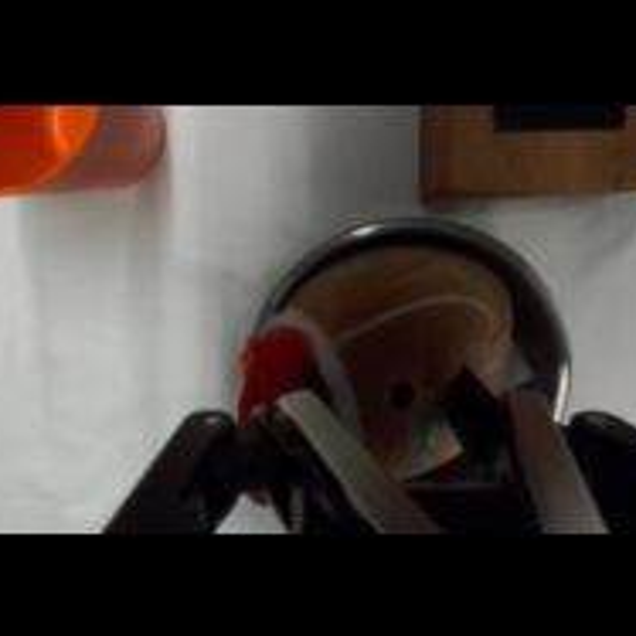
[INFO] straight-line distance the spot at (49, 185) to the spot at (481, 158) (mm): 159
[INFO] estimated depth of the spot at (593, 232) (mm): 211
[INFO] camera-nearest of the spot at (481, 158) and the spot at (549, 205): spot at (481, 158)
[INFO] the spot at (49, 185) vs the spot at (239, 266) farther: spot at (239, 266)
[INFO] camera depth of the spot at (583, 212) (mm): 210
